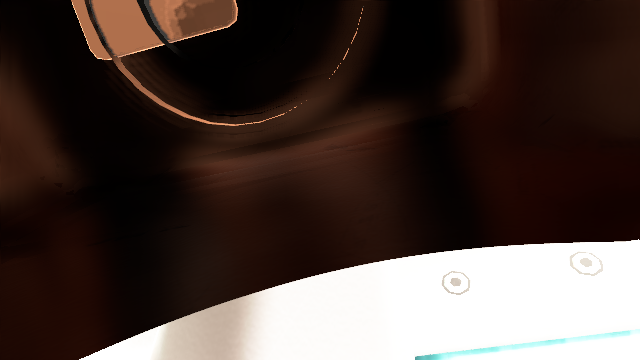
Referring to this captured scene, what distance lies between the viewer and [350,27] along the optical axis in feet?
0.186

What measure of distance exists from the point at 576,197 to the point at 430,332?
48 millimetres

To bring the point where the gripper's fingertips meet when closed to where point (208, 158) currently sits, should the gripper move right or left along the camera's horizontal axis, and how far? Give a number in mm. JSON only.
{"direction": "left", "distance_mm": 21}

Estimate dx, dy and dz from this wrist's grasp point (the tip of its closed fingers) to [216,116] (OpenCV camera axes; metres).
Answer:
(-0.020, 0.013, -0.095)

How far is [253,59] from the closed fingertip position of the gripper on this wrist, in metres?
0.099

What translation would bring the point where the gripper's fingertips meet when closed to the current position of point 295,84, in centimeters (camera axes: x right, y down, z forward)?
(-0.8, 0.9, -9.8)

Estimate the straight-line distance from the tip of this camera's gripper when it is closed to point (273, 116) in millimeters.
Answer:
98

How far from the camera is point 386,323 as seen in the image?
0.140ft

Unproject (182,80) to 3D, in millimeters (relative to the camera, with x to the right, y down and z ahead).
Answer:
(-21, -15, 61)

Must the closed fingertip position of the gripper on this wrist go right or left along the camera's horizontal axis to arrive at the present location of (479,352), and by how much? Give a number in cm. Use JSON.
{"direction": "right", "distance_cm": 2.0}

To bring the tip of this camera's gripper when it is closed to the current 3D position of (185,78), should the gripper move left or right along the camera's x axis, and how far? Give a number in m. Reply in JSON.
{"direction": "left", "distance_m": 0.025}

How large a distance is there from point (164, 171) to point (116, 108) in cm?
1.4

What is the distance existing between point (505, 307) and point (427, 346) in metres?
0.014

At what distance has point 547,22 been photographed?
36 millimetres

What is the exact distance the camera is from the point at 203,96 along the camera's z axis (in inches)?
2.43

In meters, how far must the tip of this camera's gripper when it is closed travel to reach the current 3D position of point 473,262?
0.098

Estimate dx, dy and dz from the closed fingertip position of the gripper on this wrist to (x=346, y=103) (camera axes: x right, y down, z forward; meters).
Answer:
(0.000, 0.012, -0.099)
